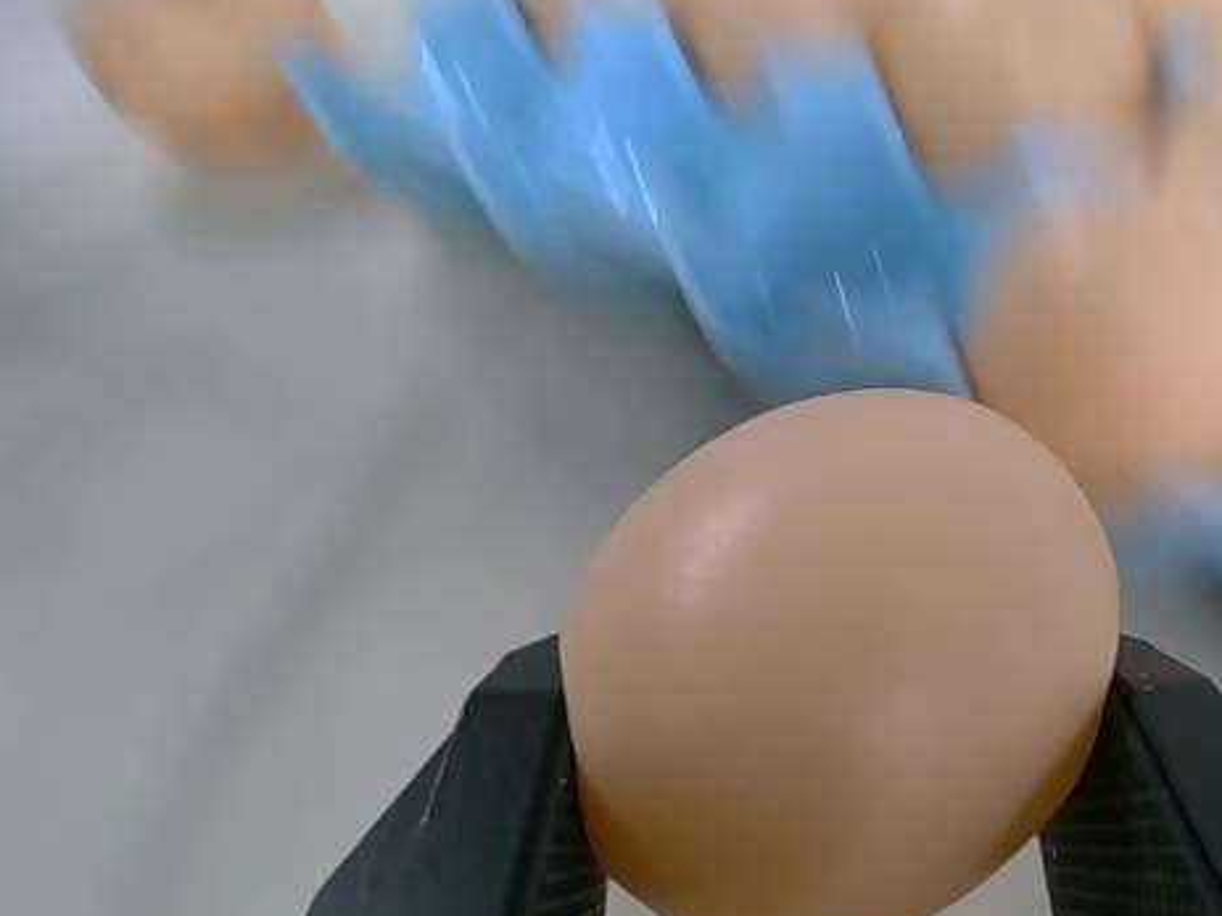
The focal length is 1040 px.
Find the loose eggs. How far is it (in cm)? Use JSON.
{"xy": [840, 669], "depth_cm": 6.9}
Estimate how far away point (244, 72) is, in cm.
21.7
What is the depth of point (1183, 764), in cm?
6.7
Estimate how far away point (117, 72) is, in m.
0.213
